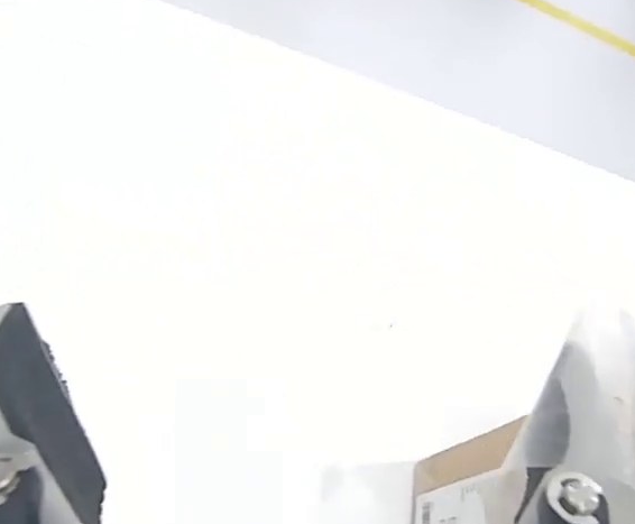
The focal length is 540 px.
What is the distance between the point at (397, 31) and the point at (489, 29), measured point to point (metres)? Approx. 0.43 metres.
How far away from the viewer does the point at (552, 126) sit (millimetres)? Approx. 1868 millimetres.
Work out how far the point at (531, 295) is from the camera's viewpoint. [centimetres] Approx. 50 centimetres.
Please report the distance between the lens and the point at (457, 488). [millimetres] Approx. 302 millimetres.
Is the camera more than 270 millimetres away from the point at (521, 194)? Yep.
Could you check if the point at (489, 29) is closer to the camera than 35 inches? Nope.
